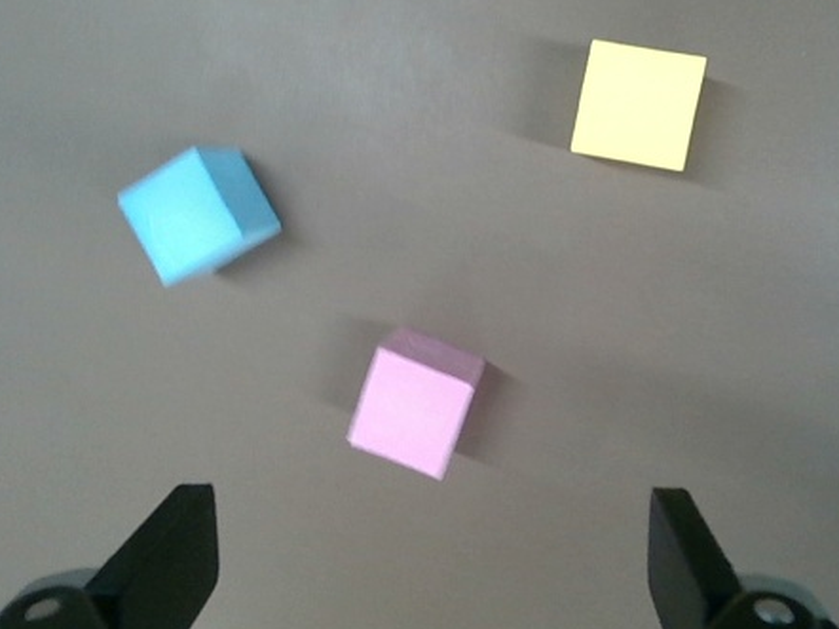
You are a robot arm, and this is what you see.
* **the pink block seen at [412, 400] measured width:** 6.4 cm
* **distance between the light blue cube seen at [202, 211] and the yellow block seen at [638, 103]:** 25.8 cm
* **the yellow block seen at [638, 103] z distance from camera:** 39.1 cm
